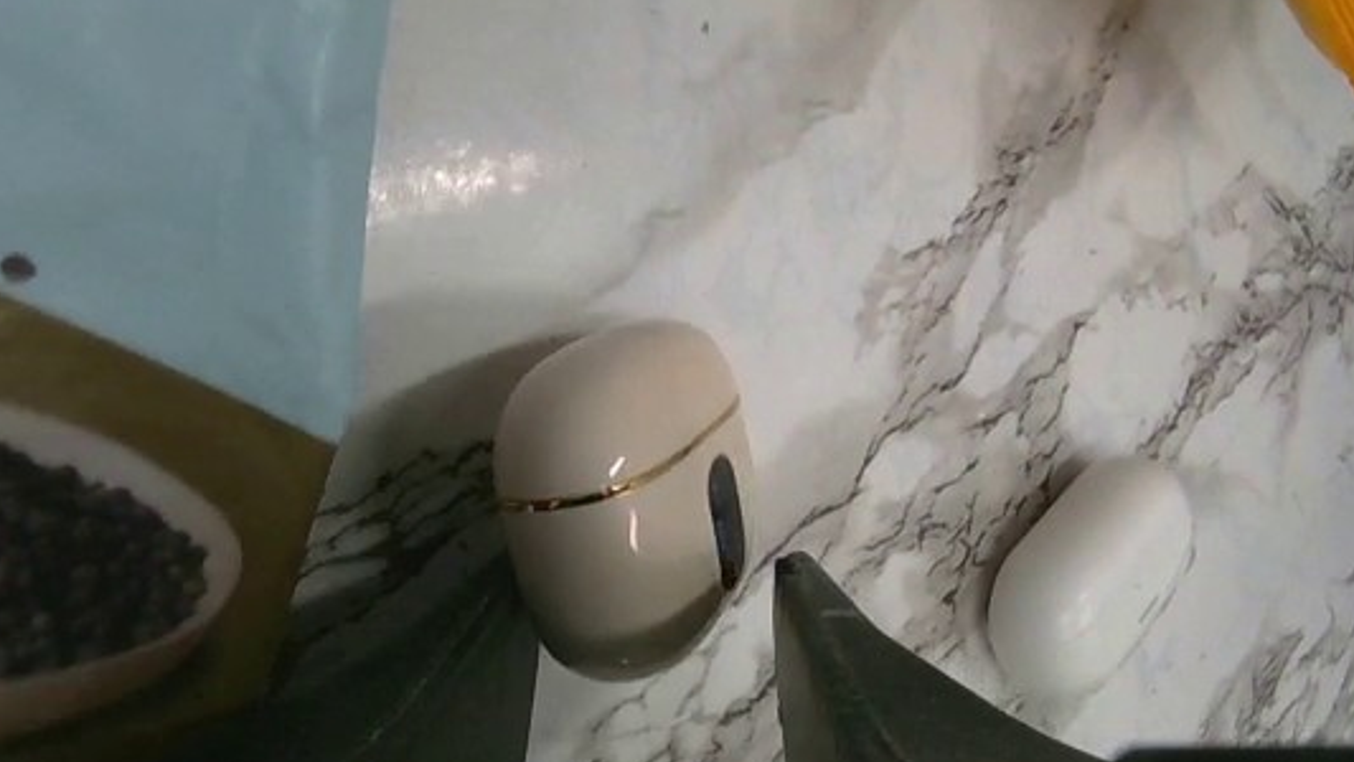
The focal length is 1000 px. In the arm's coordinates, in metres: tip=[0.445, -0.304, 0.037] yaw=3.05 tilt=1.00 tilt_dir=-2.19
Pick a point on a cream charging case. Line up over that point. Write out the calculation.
Cream charging case: at (621, 453)
Where the gripper would land: (655, 571)
Offset right in the image ≈ -0.016 m
Offset up in the image ≈ 0.019 m
Image right, in the arm's axes = (cos(yaw), sin(yaw)) = (cos(3.05), sin(3.05)) = (-0.996, 0.091)
Image up, in the arm's axes = (-sin(yaw), cos(yaw)) = (-0.091, -0.996)
Move = offset right * image right + offset up * image up = -0.016 * (-0.996, 0.091) + 0.019 * (-0.091, -0.996) = (0.014, -0.020) m
New position = tip + move = (0.445, -0.304) + (0.014, -0.020) = (0.459, -0.324) m
Distance to move = sqrt(0.014^2 + (-0.020)^2) = 0.024 m
Lined up already (within 0.02 m)? 0.024 >= 0.02, so no
